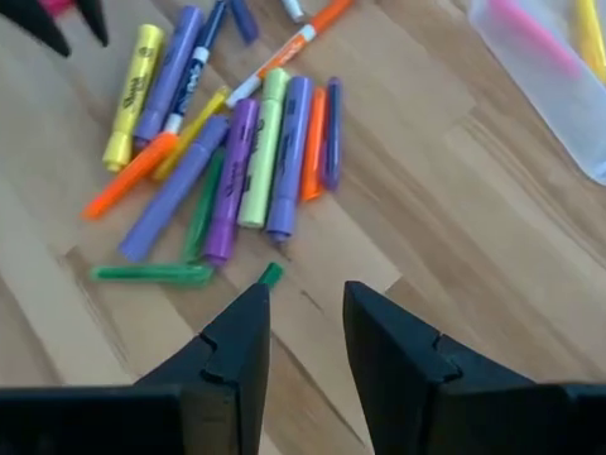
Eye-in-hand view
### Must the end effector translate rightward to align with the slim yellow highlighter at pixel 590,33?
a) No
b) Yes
b) Yes

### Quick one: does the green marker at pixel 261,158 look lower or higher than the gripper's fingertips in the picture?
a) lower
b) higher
b) higher

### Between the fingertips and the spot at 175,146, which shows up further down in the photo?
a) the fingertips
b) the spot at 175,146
a) the fingertips

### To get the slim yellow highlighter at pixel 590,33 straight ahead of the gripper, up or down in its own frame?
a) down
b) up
b) up

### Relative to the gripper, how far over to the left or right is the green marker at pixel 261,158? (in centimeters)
Left: 1.7 cm.

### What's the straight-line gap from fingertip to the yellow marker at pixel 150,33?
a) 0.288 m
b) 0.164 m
a) 0.288 m

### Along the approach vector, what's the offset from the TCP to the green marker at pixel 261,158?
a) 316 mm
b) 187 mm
b) 187 mm

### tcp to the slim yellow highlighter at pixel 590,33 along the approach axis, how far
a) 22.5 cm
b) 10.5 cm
a) 22.5 cm

